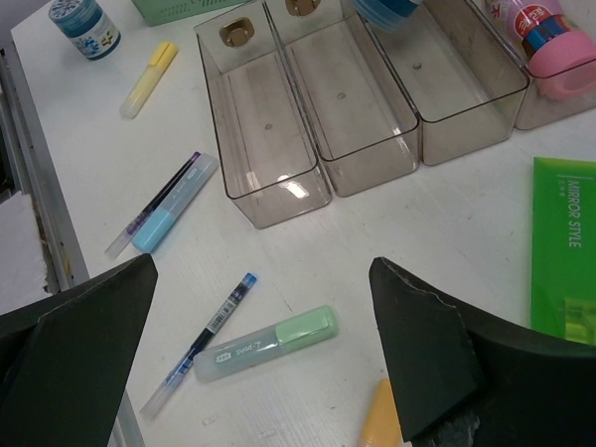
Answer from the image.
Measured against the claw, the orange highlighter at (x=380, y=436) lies right.
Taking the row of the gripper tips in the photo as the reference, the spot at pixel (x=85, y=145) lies above it.
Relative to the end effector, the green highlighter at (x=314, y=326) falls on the right.
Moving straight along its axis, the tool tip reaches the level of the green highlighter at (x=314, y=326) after 4 centimeters.
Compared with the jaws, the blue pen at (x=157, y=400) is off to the left.
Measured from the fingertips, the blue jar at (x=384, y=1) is 29 centimeters away.
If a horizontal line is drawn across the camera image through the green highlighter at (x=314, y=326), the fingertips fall above it.
